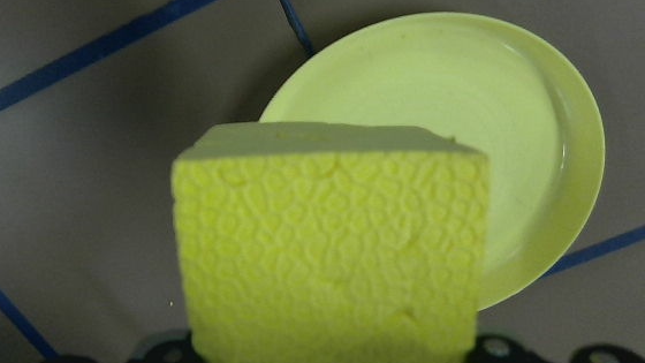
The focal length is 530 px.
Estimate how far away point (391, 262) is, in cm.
10.9
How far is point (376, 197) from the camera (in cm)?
10.6
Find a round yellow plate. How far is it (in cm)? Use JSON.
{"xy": [475, 80], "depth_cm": 27.3}
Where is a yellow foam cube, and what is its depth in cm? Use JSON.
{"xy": [331, 239], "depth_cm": 10.8}
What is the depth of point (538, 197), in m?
0.301
